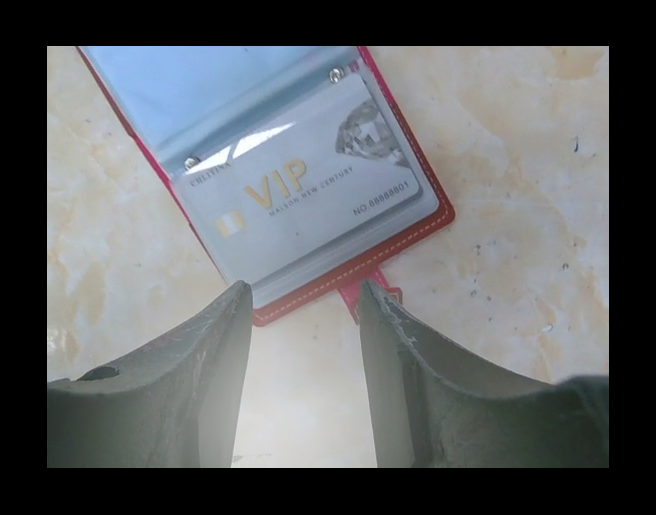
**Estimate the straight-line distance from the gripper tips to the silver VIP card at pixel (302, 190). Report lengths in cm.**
4.5

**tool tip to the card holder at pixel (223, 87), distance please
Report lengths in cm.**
8.9

